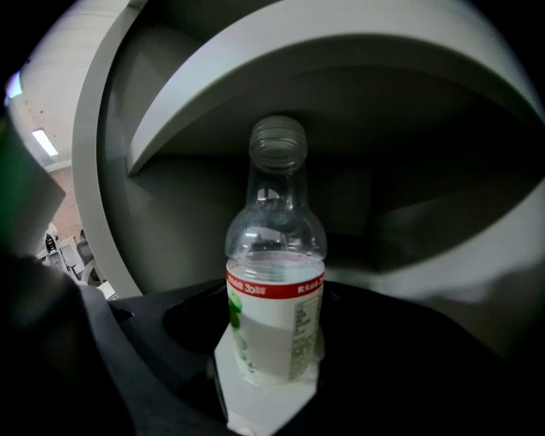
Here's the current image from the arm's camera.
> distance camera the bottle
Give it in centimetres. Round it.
6
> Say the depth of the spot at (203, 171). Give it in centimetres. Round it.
18
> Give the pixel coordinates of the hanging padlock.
not found
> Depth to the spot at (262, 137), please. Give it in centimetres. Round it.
7
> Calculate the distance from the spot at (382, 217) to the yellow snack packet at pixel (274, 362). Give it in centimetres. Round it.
can't see any yellow snack packet
